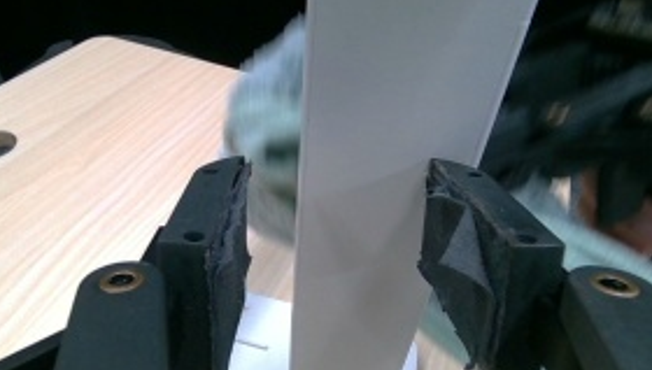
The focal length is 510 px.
deeper object, the point at column 604, row 226 vs the point at column 473, row 168	the point at column 604, row 226
deeper object, the point at column 224, row 45 vs the point at column 334, row 31	the point at column 224, row 45
deeper object, the point at column 580, row 322 vs the point at column 464, row 57	the point at column 464, row 57
camera depth of the point at column 57, row 103	52.5 cm
